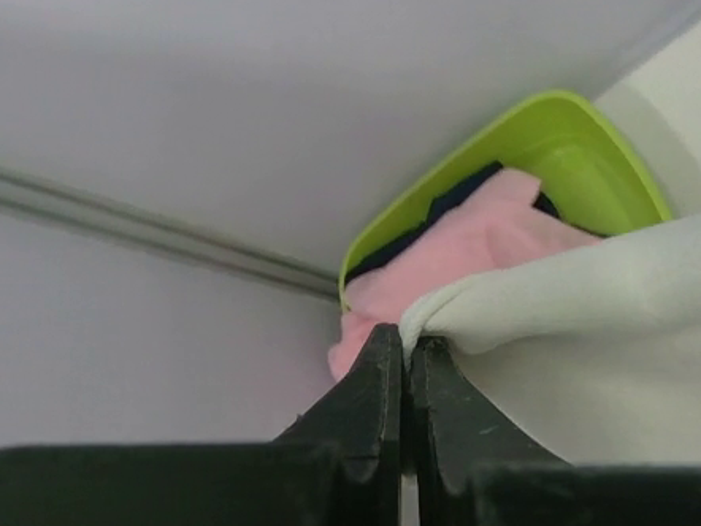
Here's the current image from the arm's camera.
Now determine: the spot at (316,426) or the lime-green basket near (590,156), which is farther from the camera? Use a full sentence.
Measured from the camera, the farther of the spot at (316,426) and the lime-green basket near (590,156) is the lime-green basket near (590,156).
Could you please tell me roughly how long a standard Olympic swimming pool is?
A standard Olympic swimming pool is 50 metres long.
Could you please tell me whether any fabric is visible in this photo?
Yes, there is fabric visible in the photo.
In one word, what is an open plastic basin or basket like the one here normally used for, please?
Storage
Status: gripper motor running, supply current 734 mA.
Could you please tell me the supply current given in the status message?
The supply current is 734 mA.
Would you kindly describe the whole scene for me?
A dark gripper at the bottom of the view is holding a piece of white cloth. Behind it, a lime-green container holds pink and dark fabric, and it sits beside plain pale grey surfaces with a groove or strip running along them.
